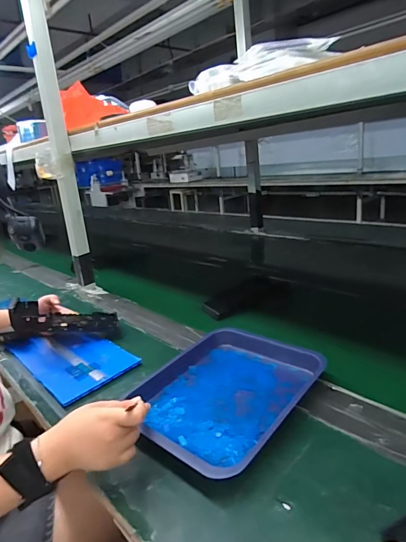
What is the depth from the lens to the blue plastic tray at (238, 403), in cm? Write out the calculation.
Opposite edges: (308, 349), (206, 477)
Physical size parallel to the image plane: about 24.8 cm
Apparent size = sqrt((308 - 206)^2 + (477 - 349)^2) = 164 px
Focal length: about 360 px
Distance = focal length * physical size / apparent size = 360 * 24.8 / 164 = 54.4 cm
